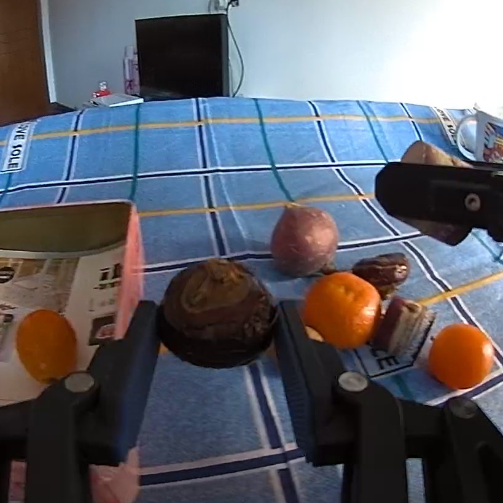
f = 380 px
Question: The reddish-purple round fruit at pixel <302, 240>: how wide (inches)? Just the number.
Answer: 1.8

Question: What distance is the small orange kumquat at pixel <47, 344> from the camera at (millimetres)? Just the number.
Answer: 169

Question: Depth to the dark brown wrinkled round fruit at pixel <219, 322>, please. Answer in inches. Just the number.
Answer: 4.2

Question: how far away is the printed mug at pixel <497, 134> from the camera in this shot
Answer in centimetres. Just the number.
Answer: 38.7

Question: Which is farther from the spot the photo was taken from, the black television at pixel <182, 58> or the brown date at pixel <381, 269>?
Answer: black television

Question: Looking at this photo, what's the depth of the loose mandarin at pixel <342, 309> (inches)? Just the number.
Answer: 7.4

